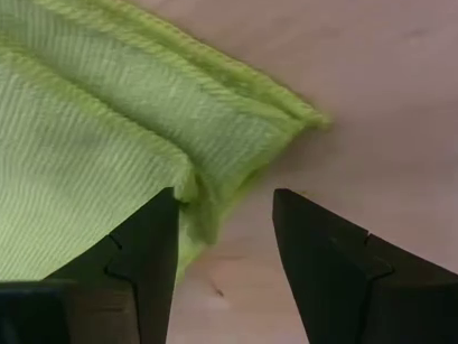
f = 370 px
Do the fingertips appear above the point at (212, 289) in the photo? yes
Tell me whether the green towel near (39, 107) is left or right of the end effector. left
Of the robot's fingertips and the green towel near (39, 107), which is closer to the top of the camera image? the green towel near (39, 107)
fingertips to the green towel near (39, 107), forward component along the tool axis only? ~0.007 metres
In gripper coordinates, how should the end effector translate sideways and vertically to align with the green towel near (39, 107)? left: 0.058 metres, up: 0.027 metres
